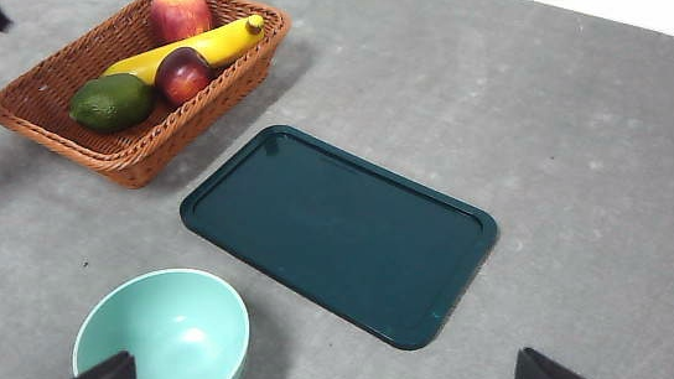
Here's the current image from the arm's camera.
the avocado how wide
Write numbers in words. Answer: Six centimetres.
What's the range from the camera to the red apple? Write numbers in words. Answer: Sixty-six centimetres.
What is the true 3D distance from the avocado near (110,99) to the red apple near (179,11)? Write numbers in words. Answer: Fifteen centimetres.
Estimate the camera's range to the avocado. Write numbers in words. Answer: Fifty-eight centimetres.
